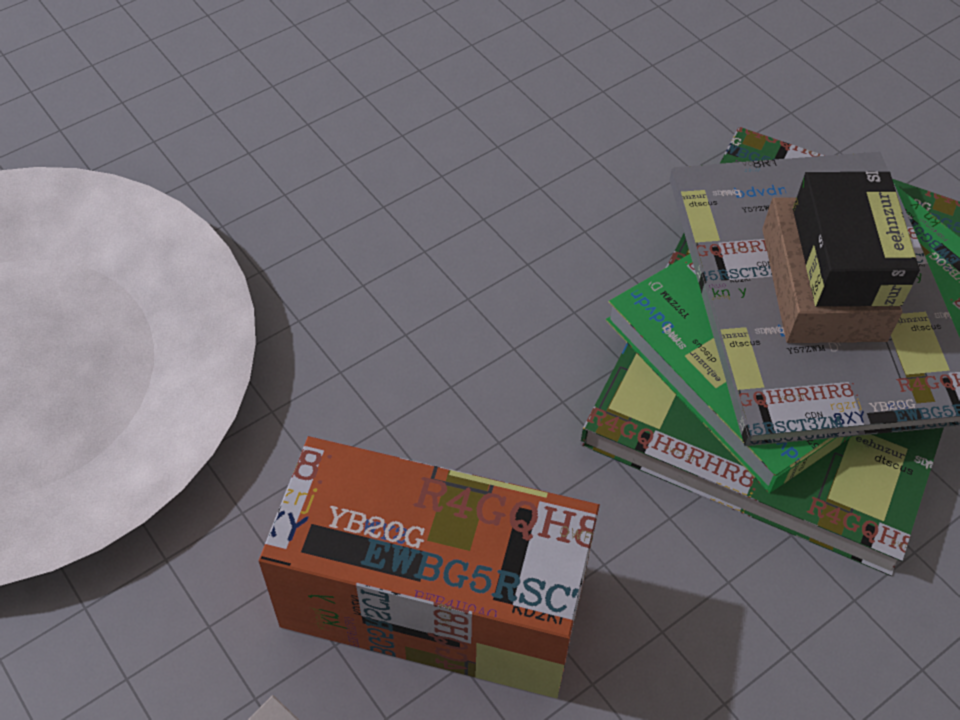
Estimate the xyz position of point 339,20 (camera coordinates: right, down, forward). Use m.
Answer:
(-0.093, -0.224, 0.786)

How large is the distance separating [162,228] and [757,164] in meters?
0.331

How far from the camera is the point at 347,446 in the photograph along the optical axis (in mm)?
517

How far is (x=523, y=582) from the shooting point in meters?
0.482

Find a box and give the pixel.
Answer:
[429, 564]

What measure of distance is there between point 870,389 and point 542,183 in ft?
0.766

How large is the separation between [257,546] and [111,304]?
0.169 meters

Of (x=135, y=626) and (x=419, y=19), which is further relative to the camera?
(x=419, y=19)

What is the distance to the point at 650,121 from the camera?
0.737 metres

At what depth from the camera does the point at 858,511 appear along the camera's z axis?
0.565 meters

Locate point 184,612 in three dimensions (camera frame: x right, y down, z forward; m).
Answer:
(-0.136, 0.117, 0.549)

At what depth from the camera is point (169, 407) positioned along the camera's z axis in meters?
0.602

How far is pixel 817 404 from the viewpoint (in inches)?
22.33

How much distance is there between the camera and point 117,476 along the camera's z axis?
1.894 feet

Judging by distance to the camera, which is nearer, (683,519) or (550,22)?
(683,519)

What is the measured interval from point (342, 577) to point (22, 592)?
0.174 metres

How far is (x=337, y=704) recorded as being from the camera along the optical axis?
1.726 ft

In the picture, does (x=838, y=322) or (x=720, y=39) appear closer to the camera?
(x=838, y=322)
